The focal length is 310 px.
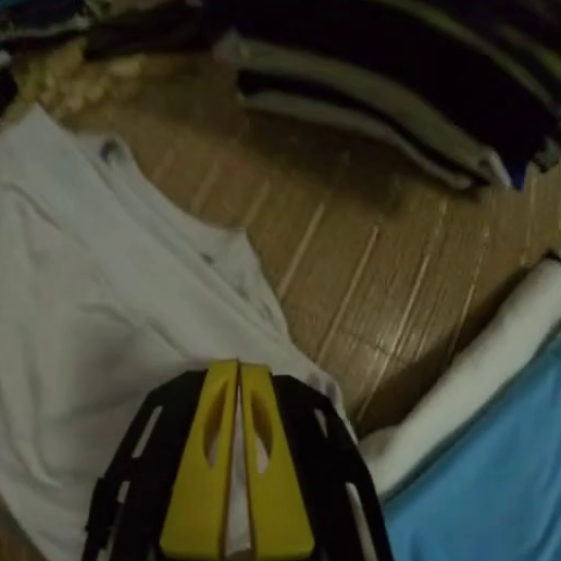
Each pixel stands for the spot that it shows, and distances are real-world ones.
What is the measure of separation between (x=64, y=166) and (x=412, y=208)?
40.4 centimetres

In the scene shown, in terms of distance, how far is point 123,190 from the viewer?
31.3 centimetres

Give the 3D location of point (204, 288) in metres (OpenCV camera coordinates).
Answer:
(-0.071, 0.006, 0.285)

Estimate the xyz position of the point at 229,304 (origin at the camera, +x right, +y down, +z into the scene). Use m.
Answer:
(-0.047, 0.022, 0.281)

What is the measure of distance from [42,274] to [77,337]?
3.65 inches

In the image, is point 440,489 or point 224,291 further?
point 224,291

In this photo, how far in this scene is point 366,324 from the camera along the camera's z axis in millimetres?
290

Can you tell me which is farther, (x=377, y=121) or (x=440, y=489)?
(x=377, y=121)

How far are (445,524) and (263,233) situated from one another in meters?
0.32

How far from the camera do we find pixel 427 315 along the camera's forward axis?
29.3 centimetres

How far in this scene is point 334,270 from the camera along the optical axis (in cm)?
30.3

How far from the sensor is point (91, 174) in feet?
1.04

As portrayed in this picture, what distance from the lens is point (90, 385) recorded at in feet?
0.85

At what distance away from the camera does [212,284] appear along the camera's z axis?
0.940 ft

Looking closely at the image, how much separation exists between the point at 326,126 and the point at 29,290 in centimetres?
38.7

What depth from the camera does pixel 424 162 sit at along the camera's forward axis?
0.32 metres

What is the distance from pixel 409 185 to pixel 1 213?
498mm

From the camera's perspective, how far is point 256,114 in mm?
351

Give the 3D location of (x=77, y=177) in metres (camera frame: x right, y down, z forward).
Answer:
(-0.231, -0.138, 0.315)

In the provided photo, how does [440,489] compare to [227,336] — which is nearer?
[440,489]

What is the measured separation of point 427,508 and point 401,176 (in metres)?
0.33
